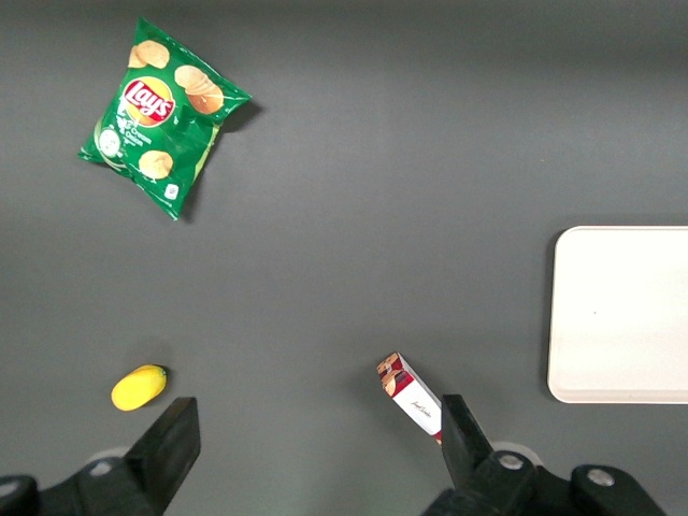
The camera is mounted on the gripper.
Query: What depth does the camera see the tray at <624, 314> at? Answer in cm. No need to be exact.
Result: Approx. 61 centimeters
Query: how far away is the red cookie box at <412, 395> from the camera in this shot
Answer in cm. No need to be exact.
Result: Approx. 56 centimeters
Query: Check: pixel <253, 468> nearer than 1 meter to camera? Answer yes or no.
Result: Yes
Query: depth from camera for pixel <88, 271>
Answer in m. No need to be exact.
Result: Approx. 0.61 meters
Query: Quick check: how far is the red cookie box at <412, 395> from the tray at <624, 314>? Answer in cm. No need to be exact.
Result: Approx. 34 centimeters
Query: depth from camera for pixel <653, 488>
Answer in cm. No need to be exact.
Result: Approx. 65 centimeters
